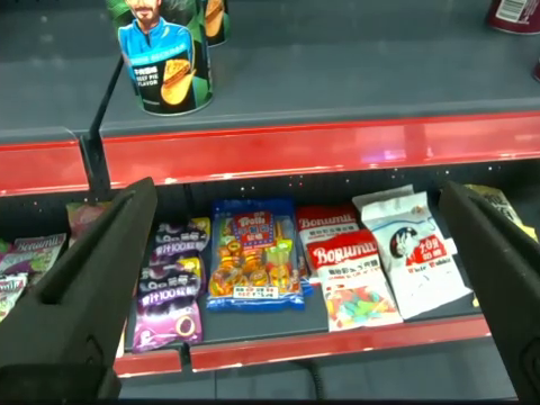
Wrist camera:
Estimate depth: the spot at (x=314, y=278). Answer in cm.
65.6 cm.
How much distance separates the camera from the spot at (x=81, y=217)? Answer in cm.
74.9 cm.
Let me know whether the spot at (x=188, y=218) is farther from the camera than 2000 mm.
No.
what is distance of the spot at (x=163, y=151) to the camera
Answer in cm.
28.9 cm.
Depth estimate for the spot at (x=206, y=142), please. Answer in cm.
28.9 cm.
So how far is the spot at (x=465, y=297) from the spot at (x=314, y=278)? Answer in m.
0.263 m.
